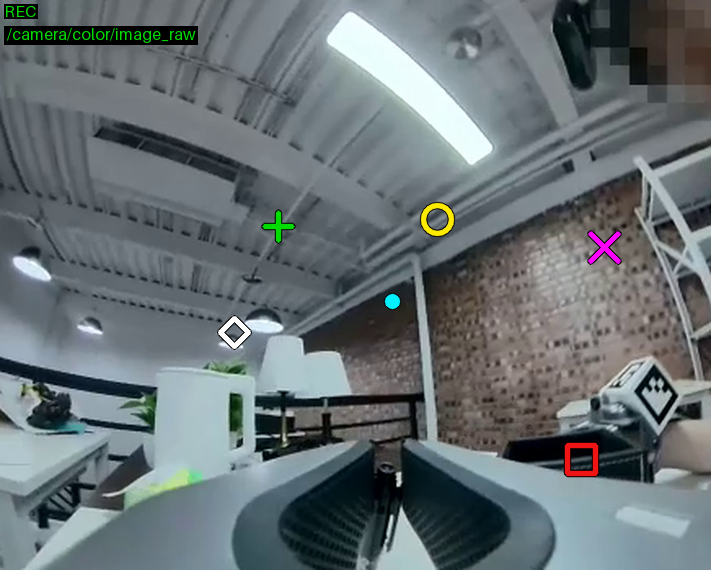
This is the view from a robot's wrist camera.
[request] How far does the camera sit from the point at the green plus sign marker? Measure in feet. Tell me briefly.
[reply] Maybe 9.4 feet.
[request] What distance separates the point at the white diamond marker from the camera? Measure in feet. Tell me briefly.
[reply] Its depth is about 17.3 feet.
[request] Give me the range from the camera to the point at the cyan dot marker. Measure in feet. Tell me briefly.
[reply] 10.9 feet.
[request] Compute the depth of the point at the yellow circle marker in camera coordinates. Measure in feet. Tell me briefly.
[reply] Maybe 8.2 feet.
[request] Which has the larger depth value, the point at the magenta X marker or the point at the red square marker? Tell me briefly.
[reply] The point at the magenta X marker, I'd say.
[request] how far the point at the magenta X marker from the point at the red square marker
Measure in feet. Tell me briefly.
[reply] Looks like 7.5 feet.
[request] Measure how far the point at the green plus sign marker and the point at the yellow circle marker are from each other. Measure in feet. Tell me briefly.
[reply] Best guess: 5.9 feet.
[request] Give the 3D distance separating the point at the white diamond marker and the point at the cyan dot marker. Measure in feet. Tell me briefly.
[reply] It's about 12.8 feet.
